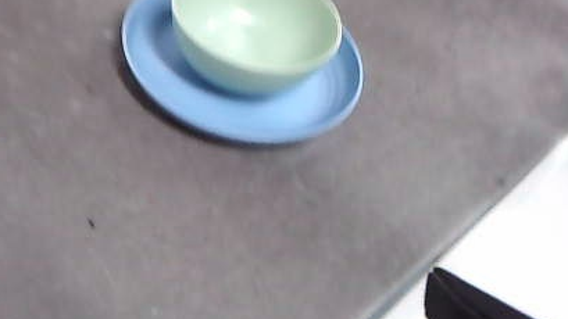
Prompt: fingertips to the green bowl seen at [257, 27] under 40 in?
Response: yep

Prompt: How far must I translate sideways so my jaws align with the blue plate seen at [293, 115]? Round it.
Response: About 3 in to the right.

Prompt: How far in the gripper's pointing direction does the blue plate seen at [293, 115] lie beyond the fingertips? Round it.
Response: 14 in forward.

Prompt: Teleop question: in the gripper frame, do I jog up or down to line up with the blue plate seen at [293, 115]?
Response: It's down in the gripper's frame.

